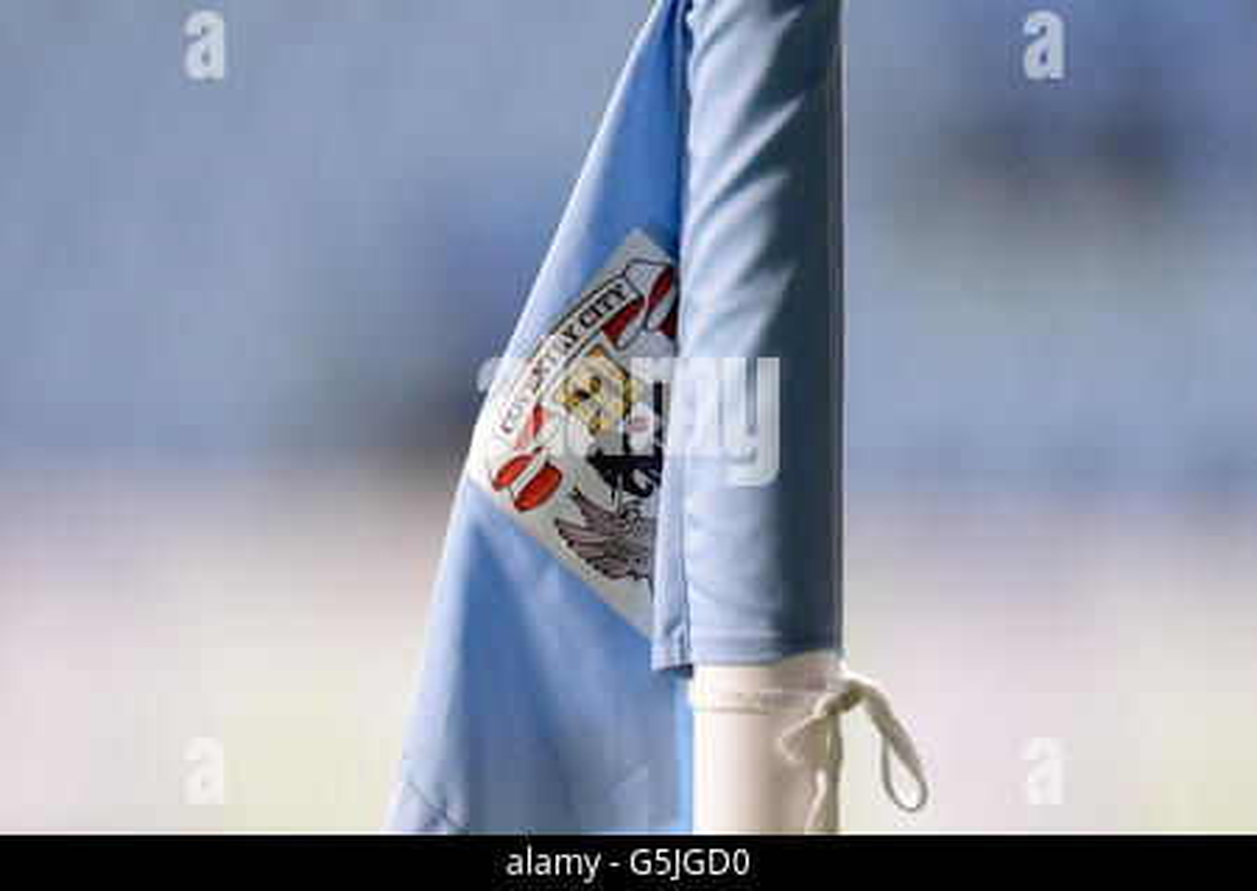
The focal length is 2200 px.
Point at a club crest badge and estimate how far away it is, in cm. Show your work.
Pixel: (590, 428)
Edges: (574, 571), (635, 230)
Size in pixels = √((635 − 574)² + (571 − 230)²) = 346 px
True size ≈ 10.9 cm
Distance = focal length × true size ÷ size in pixels = 2200 × 10.9 ÷ 346 = 69.3 cm
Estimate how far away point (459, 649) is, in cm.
68.8
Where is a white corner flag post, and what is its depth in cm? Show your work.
Pixel: (752, 749)
Edges: (741, 833), (769, 663)
Size in pixels = √((769 − 741)² + (833 − 663)²) = 172 px
True size ≈ 5.1 cm
Distance = focal length × true size ÷ size in pixels = 2200 × 5.1 ÷ 172 = 65.2 cm
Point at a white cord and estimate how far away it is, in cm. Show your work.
Pixel: (825, 735)
Edges: (691, 682), (925, 783)
Size in pixels = √((925 − 691)² + (783 − 682)²) = 255 px
True size ≈ 7.6 cm
Distance = focal length × true size ÷ size in pixels = 2200 × 7.6 ÷ 255 = 65.6 cm
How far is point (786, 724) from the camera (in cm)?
65.4
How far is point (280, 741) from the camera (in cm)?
85.7
